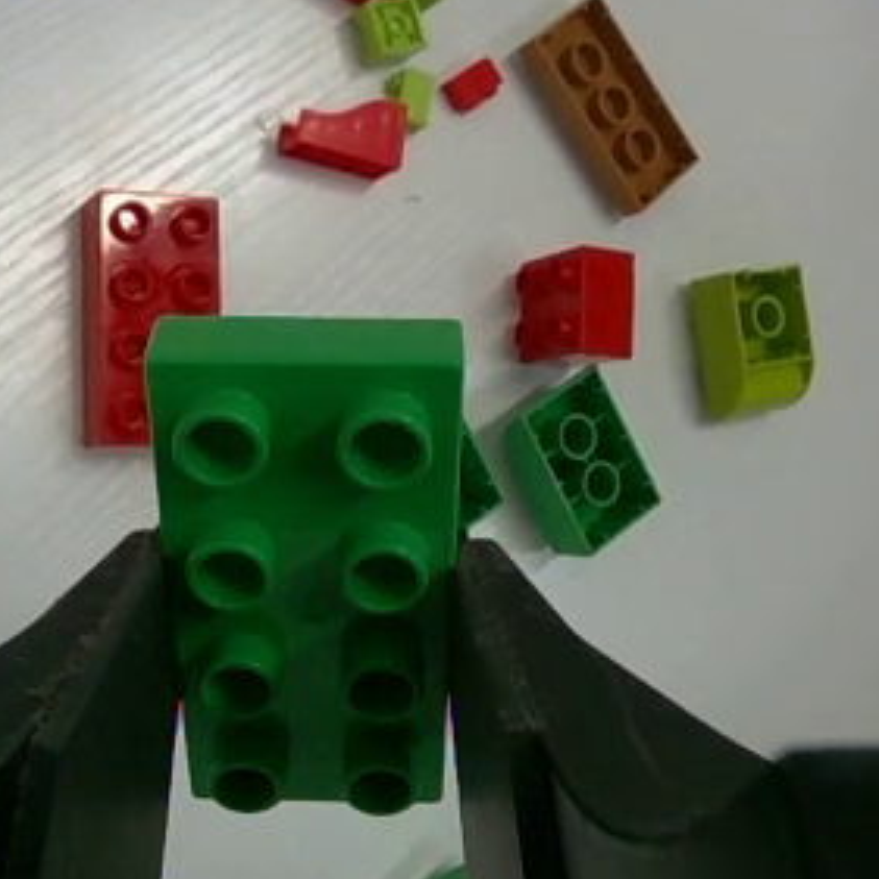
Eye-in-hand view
If the red lego at 580,292 and the green brick at 308,439 swapped places, which one would move leftward in the picture, the green brick at 308,439 or the red lego at 580,292?
Answer: the red lego
A gripper starting at the camera moves straight at a fixed speed. Which of the green brick at 308,439 or the red lego at 580,292 takes more time to reach?
Answer: the red lego
If the image were mistakenly rotated 180 degrees, which side of centre would the red lego at 580,292 land on, right or left?
Answer: left
